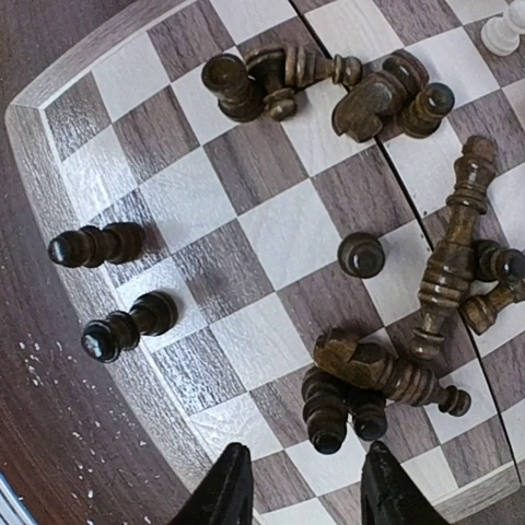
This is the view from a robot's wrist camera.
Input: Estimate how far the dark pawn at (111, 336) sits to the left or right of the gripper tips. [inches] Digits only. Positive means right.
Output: -2.2
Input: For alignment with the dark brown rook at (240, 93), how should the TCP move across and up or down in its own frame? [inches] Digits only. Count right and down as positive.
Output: [-0.8, -3.6]
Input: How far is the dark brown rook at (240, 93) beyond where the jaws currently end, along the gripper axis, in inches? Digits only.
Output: 2.2
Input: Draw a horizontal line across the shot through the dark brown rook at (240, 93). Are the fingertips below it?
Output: yes
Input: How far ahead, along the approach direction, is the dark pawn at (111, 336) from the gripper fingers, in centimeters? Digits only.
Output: 1.5
